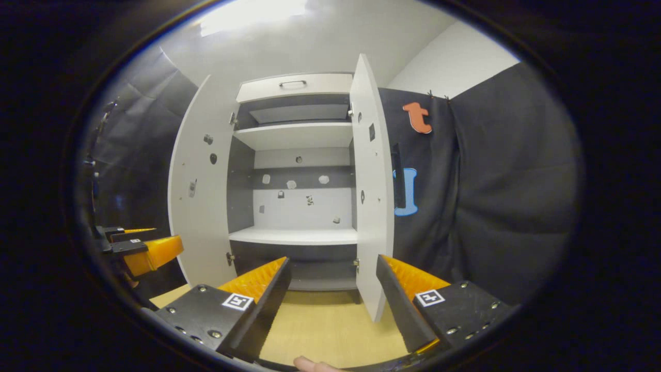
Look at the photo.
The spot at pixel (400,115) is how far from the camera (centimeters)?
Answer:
91.2 centimeters
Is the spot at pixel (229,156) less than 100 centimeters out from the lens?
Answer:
Yes
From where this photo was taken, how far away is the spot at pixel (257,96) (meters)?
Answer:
0.535 meters
